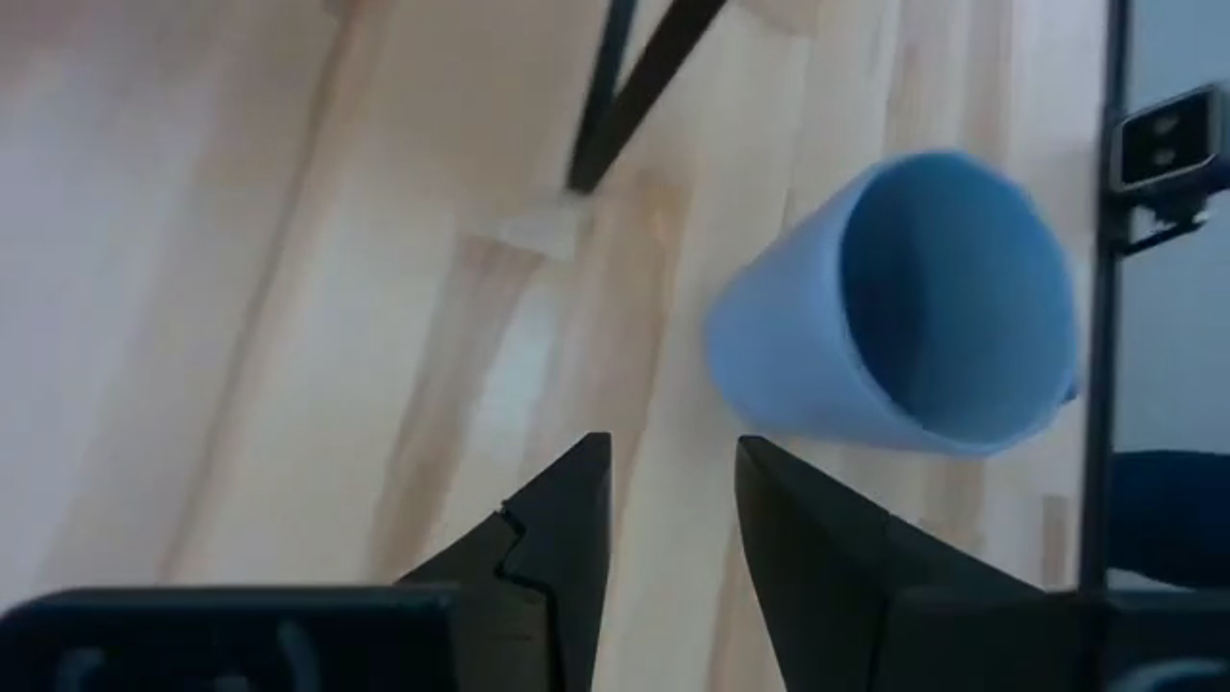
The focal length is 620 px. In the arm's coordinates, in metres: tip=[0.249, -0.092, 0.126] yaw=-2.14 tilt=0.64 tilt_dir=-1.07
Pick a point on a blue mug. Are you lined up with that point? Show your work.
Blue mug: pixel (890, 327)
Spot straight below the gripper: (531, 469)
Gap right in the picture ≈ 0.131 m
Gap up in the picture ≈ 0.054 m
Picture right, in the arm's axes = (cos(yaw), sin(yaw)) = (cos(-2.14), sin(-2.14)) = (-0.539, -0.842)
Picture up, in the arm's axes = (-sin(yaw), cos(yaw)) = (0.842, -0.539)
Move = gap right × picture right + gap up × picture up = 0.131 × (-0.539, -0.842) + 0.054 × (0.842, -0.539) = (-0.025, -0.139) m
Target = tip + move = (0.249, -0.092) + (-0.025, -0.139) = (0.224, -0.231) m
Length of the move = √((-0.025)² + (-0.139)²) = 0.141 m
Lined up (within 0.02 m)? 0.141 ≥ 0.02, so no
